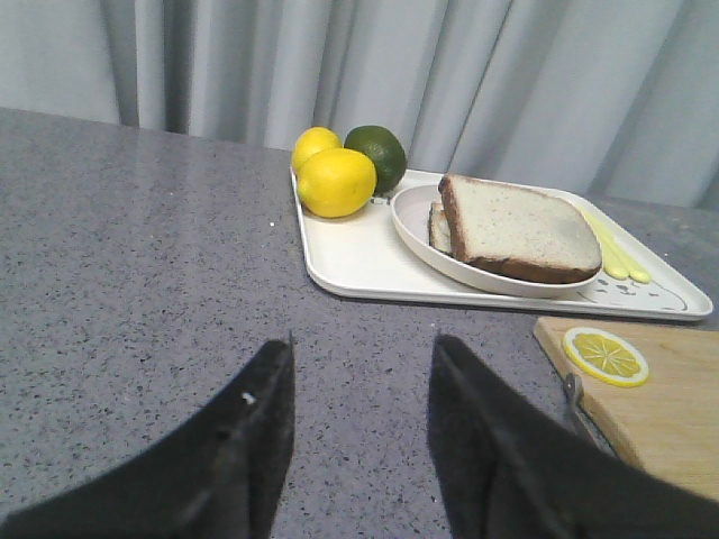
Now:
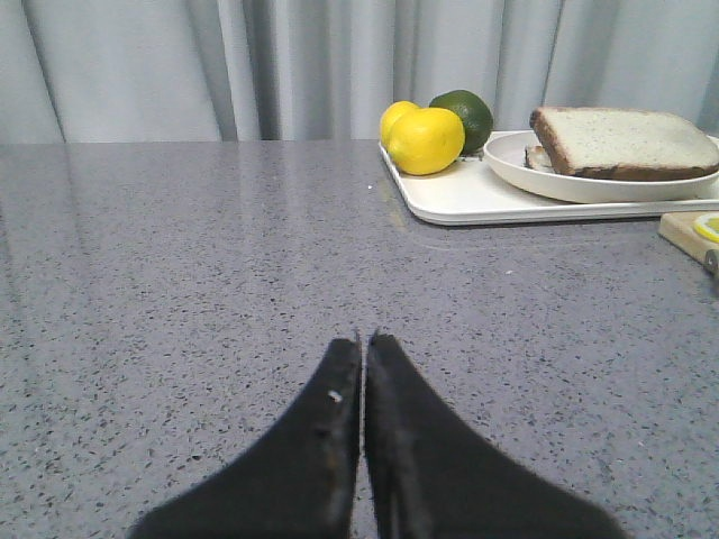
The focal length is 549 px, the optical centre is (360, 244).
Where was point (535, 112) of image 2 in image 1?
[444, 178]
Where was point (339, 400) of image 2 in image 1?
on the gripper
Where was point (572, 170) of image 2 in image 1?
[467, 257]
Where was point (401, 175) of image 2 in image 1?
[307, 216]
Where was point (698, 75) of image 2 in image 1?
[600, 144]
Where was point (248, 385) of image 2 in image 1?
hidden
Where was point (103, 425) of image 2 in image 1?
out of view
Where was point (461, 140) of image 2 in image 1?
[372, 186]
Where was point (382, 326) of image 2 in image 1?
hidden
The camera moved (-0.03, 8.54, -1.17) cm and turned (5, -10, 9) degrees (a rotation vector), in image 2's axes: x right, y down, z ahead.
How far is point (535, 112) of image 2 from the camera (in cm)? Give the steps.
In image 1: (444, 178)
Lens distortion: small
With the camera's turn undone = (444, 178) rotated by (-5, 10, -9) degrees = (536, 204)
Shift in y = 204 - 112 = 92 px
Pixels from centre = 204 - 244 = -40 px
Depth = (focal length * move down - pixels from centre * move ahead) / shift = (549 * 8.54 - (-40) * (-1.17)) / 92 = (4688.46 - 46.8) / 92 = 4641.66 / 92 = 50.5 cm
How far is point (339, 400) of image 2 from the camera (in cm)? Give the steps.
In image 1: it moves with the camera, so can't triangulate
Estimated depth ~ 9.3 cm
